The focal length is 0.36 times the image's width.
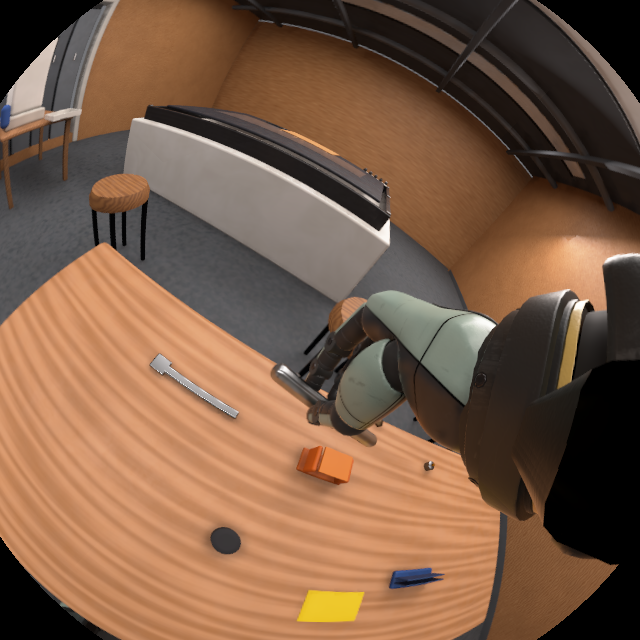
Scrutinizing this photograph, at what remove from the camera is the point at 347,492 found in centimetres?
38.1

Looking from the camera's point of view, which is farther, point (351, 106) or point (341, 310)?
point (351, 106)

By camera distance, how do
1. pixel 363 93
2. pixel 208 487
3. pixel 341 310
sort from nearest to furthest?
pixel 208 487 < pixel 341 310 < pixel 363 93

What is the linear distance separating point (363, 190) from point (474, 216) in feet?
15.734

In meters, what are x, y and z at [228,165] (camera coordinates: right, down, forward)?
(-0.703, -1.187, 1.420)

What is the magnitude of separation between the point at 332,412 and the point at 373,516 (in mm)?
456

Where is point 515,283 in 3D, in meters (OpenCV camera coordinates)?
(3.336, -0.623, 2.959)

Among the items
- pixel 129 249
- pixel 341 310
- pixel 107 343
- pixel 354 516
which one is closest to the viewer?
pixel 107 343

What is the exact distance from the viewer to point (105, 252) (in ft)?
1.332

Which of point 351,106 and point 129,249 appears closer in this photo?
point 129,249

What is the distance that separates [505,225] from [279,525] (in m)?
5.987

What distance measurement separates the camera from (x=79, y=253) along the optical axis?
3.120 ft

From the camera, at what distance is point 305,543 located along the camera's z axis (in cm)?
27.8

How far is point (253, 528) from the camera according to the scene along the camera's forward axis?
0.265 metres

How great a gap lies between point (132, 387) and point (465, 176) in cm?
628.7

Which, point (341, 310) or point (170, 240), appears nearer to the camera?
point (341, 310)

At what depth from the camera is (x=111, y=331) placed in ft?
1.090

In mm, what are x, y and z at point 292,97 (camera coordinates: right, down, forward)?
(-664, -5371, 3769)

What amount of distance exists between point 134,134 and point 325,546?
3137 millimetres

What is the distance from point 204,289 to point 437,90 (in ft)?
18.282

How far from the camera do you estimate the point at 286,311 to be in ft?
5.389

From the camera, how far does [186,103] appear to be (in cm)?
317.6

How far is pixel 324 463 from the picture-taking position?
34.9 centimetres
